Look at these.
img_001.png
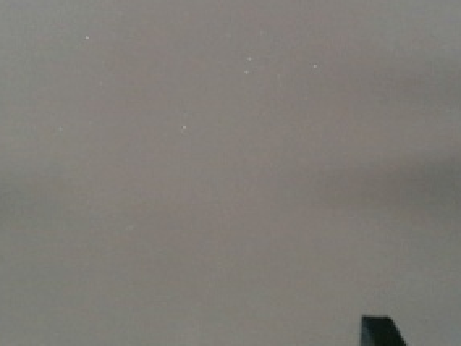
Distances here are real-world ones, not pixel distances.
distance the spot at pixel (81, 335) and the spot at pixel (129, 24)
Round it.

29 cm

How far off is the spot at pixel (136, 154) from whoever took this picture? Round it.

52 cm

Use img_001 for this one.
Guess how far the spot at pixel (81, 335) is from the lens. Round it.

59 cm

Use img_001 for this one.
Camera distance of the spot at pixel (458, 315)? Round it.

57 cm

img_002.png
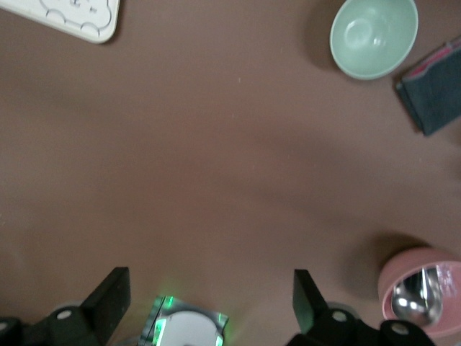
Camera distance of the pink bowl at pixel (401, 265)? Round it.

54 cm

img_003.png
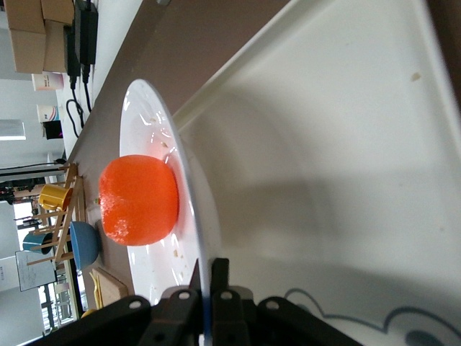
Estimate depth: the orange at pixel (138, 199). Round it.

19 cm

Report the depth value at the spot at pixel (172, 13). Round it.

27 cm

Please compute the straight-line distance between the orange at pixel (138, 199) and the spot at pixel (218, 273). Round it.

8 cm

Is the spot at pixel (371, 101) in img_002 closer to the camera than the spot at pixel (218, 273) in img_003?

no

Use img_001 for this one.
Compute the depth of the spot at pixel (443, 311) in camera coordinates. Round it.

57 cm

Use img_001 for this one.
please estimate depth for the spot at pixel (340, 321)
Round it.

58 cm

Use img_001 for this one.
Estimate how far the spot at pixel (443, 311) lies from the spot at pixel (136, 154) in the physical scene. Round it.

30 cm

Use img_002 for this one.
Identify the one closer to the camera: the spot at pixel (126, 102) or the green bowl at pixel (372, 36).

the green bowl at pixel (372, 36)

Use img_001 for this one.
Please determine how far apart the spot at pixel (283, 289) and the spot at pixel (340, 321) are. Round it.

6 cm

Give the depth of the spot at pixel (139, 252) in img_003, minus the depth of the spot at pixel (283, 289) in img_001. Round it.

-30 cm

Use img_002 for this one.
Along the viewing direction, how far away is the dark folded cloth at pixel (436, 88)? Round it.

45 cm

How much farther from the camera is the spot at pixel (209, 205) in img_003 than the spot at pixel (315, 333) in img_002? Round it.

7 cm

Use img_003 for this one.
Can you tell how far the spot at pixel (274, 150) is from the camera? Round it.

17 cm

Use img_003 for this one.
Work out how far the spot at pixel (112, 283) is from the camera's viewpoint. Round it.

61 cm

